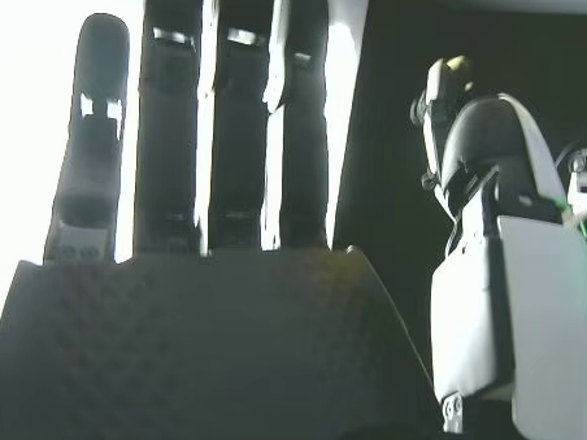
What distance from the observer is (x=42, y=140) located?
37.2 cm

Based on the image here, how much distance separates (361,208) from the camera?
0.65m

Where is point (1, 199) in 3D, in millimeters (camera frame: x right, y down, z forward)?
(-254, -18, 363)

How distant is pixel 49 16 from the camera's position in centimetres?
35.5

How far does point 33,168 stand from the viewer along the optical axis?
372 millimetres

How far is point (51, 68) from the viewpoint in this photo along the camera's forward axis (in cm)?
36.4

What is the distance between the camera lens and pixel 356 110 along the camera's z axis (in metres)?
0.59

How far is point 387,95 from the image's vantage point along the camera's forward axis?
60.9cm

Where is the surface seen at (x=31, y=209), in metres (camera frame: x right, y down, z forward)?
(-0.237, -0.009, 0.378)

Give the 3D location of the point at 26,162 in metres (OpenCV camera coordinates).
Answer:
(-0.236, -0.051, 0.369)

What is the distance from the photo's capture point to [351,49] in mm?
557

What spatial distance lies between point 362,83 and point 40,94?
0.40m

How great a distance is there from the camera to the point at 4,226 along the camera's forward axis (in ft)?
1.21
